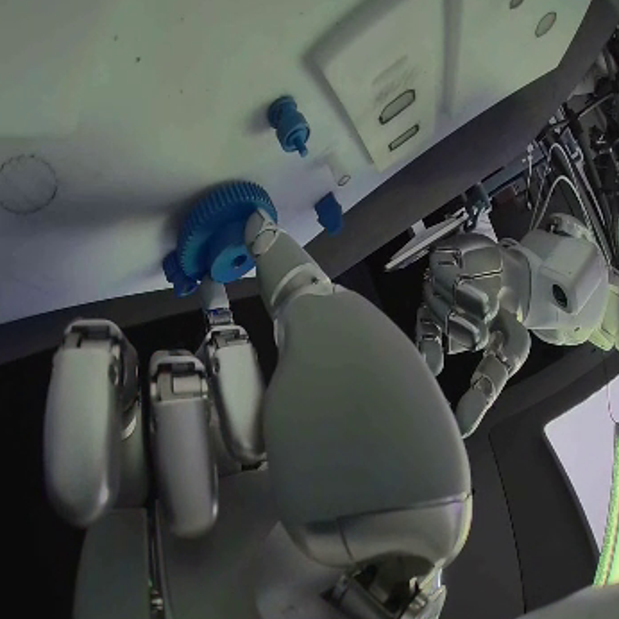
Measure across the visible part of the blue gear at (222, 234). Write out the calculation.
True size ≈ 5.6 cm
Edge pixels: (200, 281), (248, 184)
Size in the image = √((248 − 200)² + (281 − 184)²) = 108 px
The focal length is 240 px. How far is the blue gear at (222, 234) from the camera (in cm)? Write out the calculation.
Distance = focal length × true size / size in the image = 240 × 5.6 / 108 = 12.4 cm
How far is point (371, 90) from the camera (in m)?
0.085
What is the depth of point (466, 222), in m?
1.102
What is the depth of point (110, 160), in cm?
6.6
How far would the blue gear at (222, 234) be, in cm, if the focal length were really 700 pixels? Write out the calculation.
Distance = focal length × true size / size in the image = 700 × 5.6 / 108 = 36.3 cm
